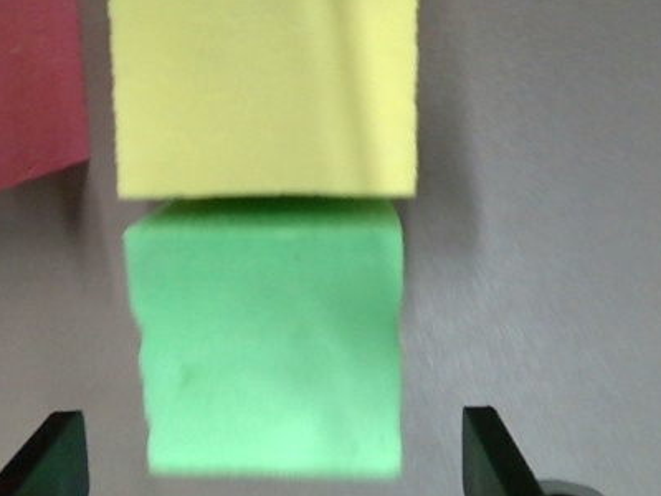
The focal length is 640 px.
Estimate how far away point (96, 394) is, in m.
0.209
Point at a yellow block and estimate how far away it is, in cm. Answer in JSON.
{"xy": [266, 50], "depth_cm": 12.5}
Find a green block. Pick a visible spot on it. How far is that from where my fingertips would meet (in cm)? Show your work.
Where the fingertips would meet: pixel (276, 415), depth ≈ 16.4 cm
Green block: pixel (268, 338), depth ≈ 13.7 cm
Ahead = object depth − fingertip depth = 13.7 − 16.4 = -2.7 cm
Right of the fingertips ≈ 0.0 cm
Down from the fingertips ≈ -2.7 cm
Total distance = √(ahead² + right² + down²) = √((-2.7)² + 0.0² + (-2.7)²) = 3.8 cm
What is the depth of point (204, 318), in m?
0.136
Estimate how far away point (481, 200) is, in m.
0.191
